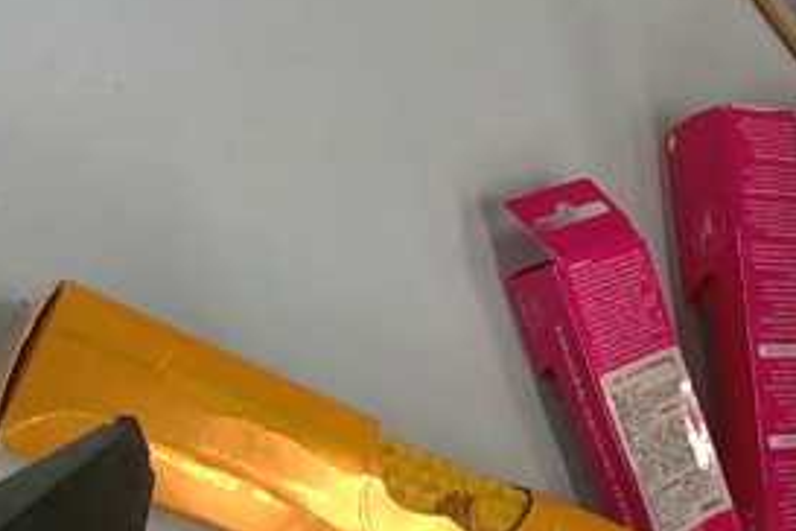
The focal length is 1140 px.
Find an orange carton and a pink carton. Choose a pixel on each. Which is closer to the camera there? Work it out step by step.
Orange carton: pixel (258, 456), depth ≈ 26.6 cm
Pink carton: pixel (587, 301), depth ≈ 34.7 cm
Compare the depths: 26.6 < 34.7
Answer: orange carton
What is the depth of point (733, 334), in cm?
37.6
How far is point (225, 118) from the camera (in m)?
0.328
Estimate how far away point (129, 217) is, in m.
0.309
